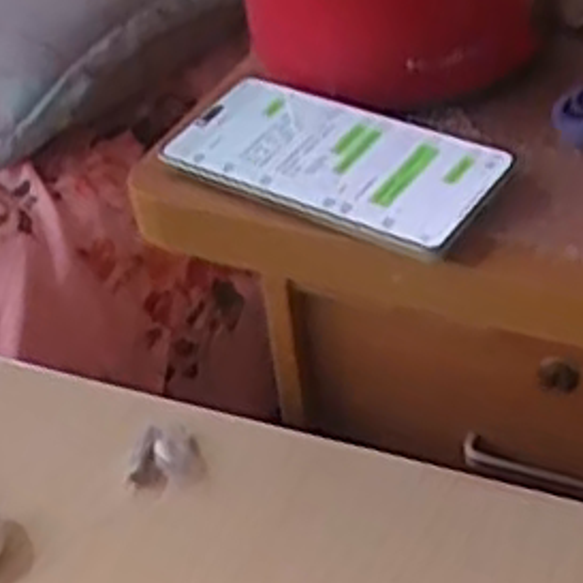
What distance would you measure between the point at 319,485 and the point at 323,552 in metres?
0.038

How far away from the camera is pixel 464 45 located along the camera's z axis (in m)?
0.574

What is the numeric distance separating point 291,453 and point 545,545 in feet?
0.465

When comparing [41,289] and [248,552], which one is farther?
[41,289]

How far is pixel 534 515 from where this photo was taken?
0.558m

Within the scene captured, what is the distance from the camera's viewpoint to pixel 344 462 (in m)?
0.608

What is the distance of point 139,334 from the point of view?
2.764ft

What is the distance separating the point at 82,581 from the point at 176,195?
0.198 metres

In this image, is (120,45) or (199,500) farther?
(120,45)

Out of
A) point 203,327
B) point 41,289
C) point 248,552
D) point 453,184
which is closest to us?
point 453,184

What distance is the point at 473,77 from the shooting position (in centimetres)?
58.7

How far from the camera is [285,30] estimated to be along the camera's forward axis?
0.625 m

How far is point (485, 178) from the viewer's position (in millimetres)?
526

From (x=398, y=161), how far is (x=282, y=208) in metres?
0.056

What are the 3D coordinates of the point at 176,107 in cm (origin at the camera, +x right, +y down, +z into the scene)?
(-9.1, -14.5, 96.0)

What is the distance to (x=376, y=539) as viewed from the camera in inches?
22.40

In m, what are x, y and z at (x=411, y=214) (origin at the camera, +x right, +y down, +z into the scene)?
(0.051, -0.033, 0.513)

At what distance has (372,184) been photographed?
1.749 ft

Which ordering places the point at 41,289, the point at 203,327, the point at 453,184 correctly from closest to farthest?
the point at 453,184, the point at 41,289, the point at 203,327

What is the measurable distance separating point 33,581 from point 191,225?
19.7 cm

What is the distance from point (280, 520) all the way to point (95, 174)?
392 millimetres

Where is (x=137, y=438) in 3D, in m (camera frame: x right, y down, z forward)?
(-0.082, 0.079, 0.649)
